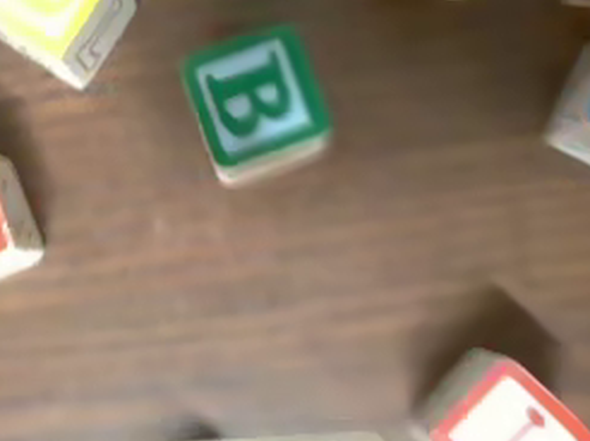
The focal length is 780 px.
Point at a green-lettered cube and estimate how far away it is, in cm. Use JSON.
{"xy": [262, 113], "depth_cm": 19.3}
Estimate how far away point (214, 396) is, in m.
0.225
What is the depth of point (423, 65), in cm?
22.3
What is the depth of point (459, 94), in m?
0.224
